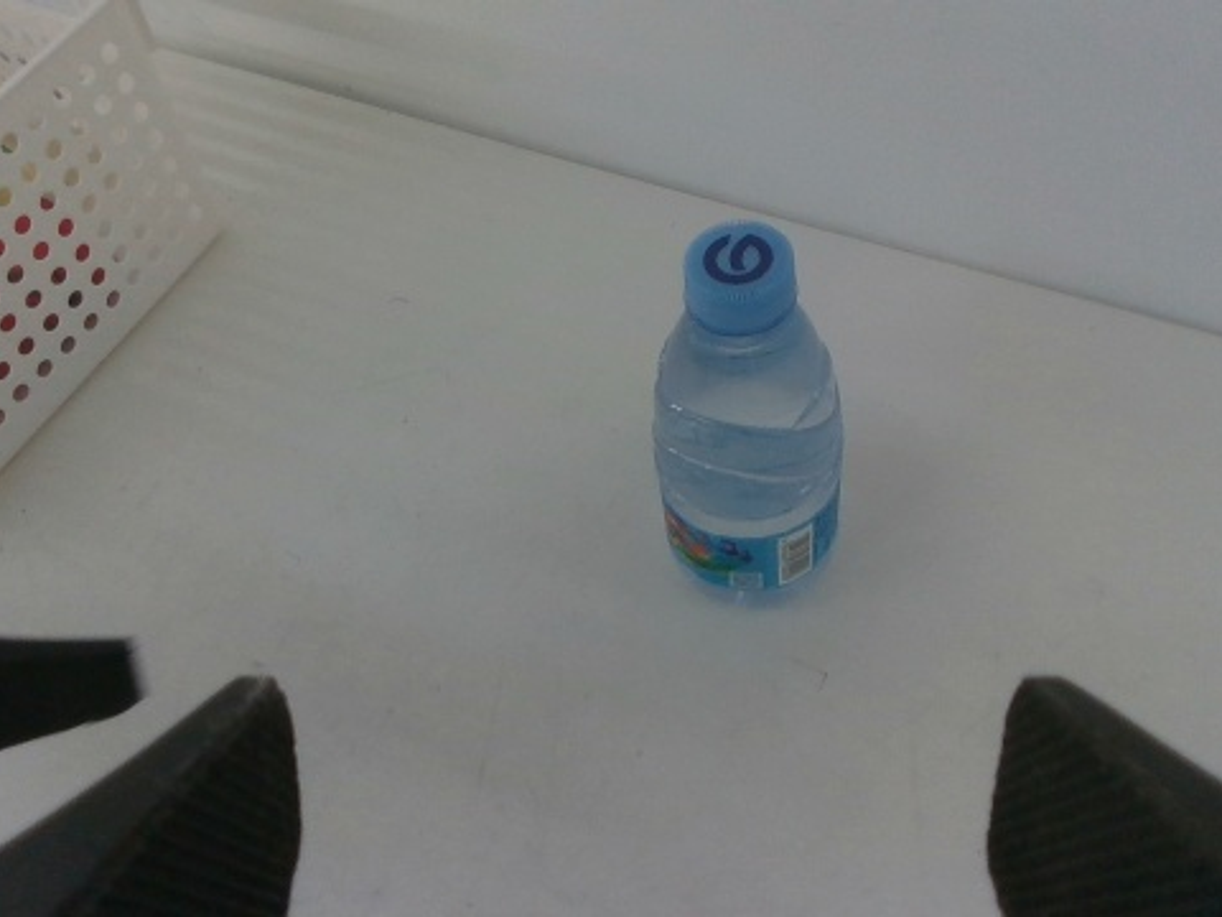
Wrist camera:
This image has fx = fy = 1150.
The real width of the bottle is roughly 5.7 cm.
